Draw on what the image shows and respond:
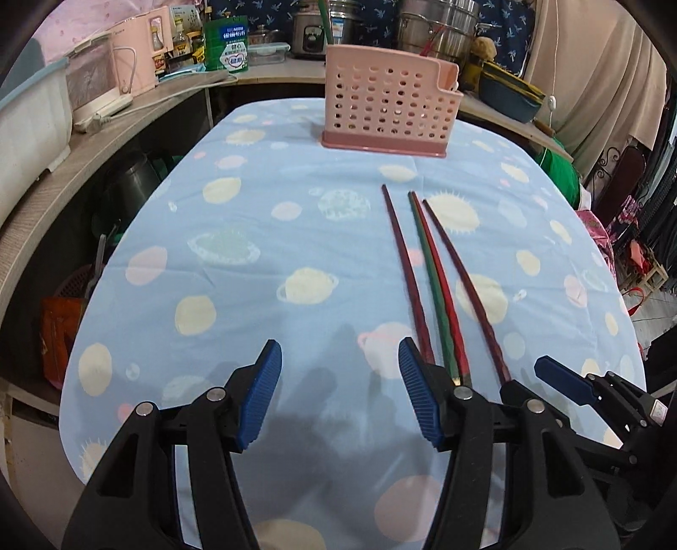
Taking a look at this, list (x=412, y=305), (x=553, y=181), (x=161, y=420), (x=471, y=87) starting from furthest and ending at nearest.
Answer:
1. (x=553, y=181)
2. (x=471, y=87)
3. (x=412, y=305)
4. (x=161, y=420)

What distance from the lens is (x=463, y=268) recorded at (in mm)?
212

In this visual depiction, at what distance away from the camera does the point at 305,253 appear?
21.1 centimetres

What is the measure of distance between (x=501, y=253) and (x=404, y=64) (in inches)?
9.56

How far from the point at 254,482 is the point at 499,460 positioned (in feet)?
0.53

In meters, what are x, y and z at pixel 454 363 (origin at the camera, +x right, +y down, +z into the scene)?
(0.080, 0.062, 0.161)

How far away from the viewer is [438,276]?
0.20m

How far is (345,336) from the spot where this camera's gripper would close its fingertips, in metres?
0.04

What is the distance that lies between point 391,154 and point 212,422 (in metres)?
0.35

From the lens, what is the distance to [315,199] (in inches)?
9.96

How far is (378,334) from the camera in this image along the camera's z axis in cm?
17.5

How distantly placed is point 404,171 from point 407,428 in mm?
275

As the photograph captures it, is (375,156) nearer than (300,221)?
No

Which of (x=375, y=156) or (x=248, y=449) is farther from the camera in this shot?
(x=375, y=156)

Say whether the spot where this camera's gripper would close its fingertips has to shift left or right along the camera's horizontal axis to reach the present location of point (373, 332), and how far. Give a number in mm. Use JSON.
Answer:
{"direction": "right", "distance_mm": 24}

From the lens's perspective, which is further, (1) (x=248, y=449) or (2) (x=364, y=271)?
(2) (x=364, y=271)

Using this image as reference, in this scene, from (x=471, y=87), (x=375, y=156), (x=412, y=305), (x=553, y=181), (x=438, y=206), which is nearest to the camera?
(x=412, y=305)

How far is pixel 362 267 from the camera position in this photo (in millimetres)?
207

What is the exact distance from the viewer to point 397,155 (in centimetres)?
32.2

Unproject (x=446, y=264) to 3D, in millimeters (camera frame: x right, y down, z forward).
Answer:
(95, -9, 217)

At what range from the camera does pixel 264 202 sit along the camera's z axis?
0.24 meters

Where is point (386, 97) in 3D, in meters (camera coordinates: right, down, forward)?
(0.060, -0.218, 0.264)

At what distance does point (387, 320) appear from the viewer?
18.2 cm

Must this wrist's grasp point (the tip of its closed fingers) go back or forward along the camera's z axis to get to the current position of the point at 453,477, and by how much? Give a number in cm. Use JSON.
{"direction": "back", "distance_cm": 8.8}

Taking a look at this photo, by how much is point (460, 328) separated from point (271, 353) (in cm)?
14.3

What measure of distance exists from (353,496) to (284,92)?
74.6 cm

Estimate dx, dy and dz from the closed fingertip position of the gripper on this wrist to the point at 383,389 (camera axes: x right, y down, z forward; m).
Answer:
(0.028, 0.038, 0.022)
